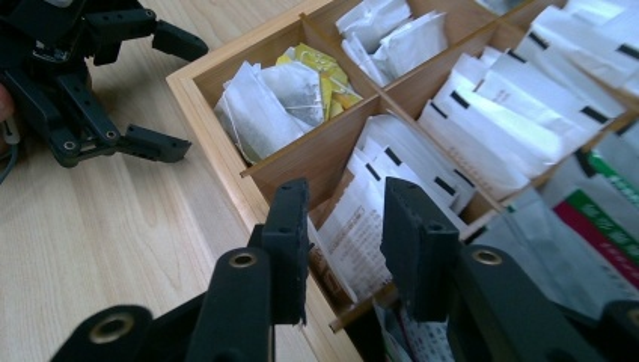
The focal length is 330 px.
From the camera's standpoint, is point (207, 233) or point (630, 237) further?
point (207, 233)

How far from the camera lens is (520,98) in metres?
0.139

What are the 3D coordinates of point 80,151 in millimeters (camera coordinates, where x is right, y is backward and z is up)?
(-139, -190, 17)

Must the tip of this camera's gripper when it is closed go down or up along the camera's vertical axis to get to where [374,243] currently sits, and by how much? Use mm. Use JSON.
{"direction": "down", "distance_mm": 21}

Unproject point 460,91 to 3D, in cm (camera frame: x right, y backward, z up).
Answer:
(6.1, -14.0, 3.8)

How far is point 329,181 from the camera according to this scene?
6.97 inches

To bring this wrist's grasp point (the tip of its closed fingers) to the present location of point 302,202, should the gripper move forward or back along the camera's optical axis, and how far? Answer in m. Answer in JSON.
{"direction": "back", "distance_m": 0.025}

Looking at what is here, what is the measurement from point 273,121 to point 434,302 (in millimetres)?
112

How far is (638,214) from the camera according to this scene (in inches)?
3.76

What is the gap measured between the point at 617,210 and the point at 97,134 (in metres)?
0.247

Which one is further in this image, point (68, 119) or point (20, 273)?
point (20, 273)

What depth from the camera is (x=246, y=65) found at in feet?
0.504

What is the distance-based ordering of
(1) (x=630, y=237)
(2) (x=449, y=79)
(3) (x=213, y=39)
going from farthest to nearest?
(3) (x=213, y=39)
(2) (x=449, y=79)
(1) (x=630, y=237)

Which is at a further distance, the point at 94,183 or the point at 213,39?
the point at 213,39

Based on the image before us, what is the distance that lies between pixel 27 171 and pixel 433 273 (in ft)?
1.041

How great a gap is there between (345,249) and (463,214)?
0.055m

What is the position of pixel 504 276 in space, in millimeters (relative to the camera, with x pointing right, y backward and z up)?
(35, -61, -18)

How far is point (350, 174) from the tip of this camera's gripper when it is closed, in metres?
0.048

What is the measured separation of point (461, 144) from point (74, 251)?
24.7 centimetres

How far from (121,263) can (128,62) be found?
19.1 cm

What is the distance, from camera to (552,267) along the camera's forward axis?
97 mm

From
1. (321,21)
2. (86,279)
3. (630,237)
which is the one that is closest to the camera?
(630,237)

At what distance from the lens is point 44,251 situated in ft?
0.730

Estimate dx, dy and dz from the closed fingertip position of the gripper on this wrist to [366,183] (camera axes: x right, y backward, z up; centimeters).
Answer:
(1.3, -3.7, 0.5)

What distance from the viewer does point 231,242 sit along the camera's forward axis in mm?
205

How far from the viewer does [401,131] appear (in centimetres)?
14.1

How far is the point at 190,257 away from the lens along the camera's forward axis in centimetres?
20.5
